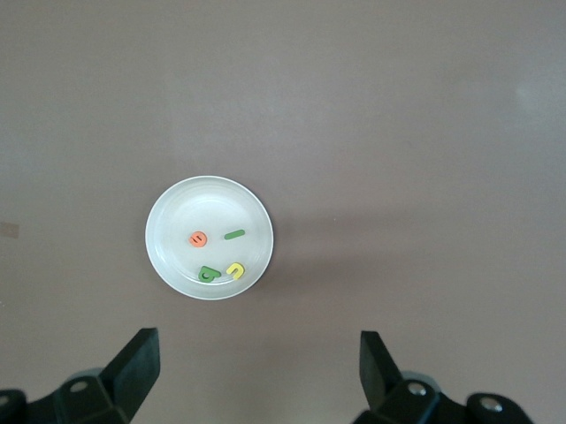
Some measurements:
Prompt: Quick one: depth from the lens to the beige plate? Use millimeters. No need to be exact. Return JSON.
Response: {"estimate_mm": 553}

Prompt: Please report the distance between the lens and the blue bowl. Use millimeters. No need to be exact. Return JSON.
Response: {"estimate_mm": null}

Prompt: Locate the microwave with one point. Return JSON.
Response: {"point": null}

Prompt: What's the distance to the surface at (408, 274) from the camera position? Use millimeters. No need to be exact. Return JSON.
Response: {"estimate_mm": 573}

